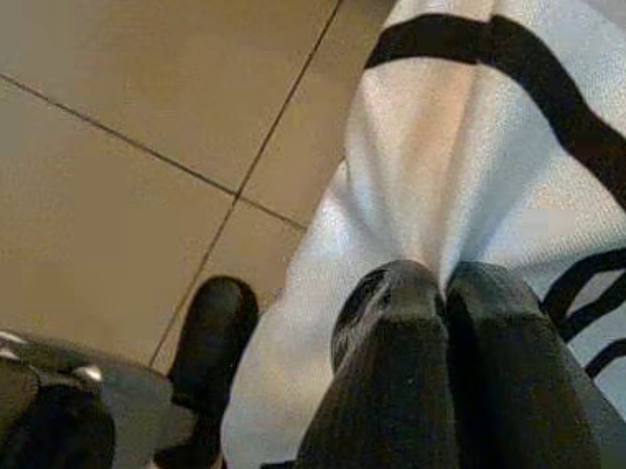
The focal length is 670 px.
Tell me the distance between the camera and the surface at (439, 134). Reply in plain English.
Maybe 10.7 centimeters.
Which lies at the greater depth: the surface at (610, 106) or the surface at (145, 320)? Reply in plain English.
The surface at (145, 320), by depth.
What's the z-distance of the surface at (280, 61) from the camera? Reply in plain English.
Its depth is about 65.8 centimeters.
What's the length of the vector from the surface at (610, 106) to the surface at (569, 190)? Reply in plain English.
Around 1.4 centimeters, point to point.
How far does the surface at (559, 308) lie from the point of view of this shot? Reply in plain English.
Somewhere near 11.1 centimeters.
